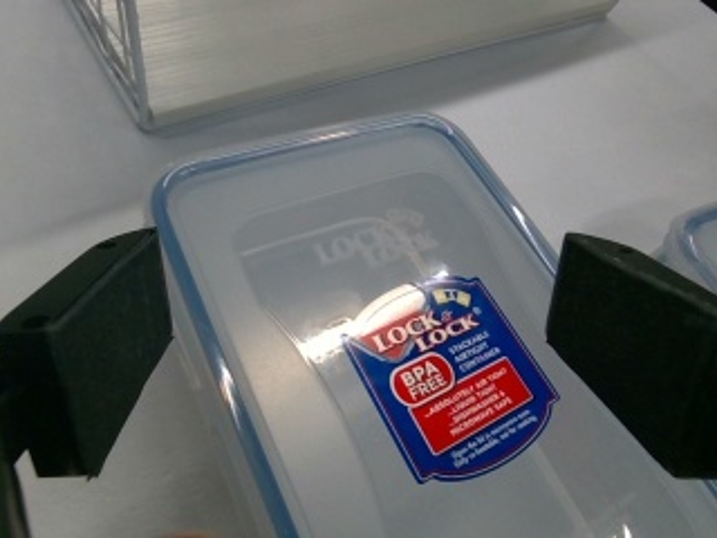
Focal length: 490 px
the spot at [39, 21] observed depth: 26 cm
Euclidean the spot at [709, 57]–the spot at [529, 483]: 42 cm
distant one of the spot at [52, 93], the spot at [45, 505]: the spot at [52, 93]
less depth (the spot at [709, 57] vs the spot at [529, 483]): the spot at [529, 483]
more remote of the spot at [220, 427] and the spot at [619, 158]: the spot at [619, 158]
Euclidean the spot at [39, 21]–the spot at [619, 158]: 36 cm
